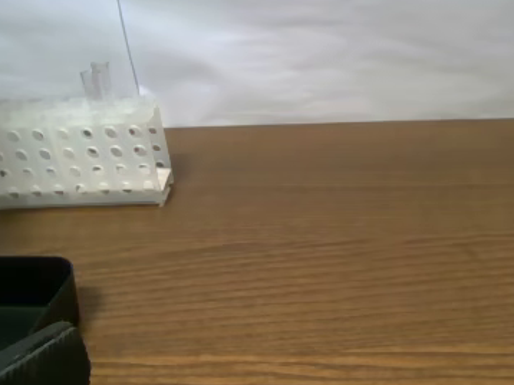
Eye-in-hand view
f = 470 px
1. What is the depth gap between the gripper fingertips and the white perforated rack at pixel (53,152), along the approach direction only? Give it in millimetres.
309
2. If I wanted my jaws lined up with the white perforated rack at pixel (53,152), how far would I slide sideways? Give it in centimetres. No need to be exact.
26 to the left
